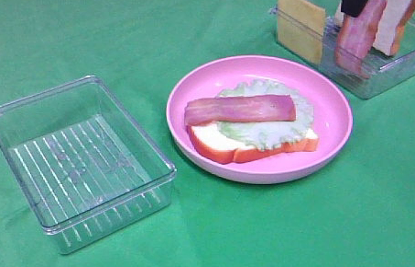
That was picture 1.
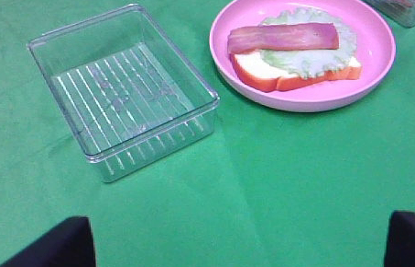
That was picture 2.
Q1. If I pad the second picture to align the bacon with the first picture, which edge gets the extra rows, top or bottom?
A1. top

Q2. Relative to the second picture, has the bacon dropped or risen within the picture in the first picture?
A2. dropped

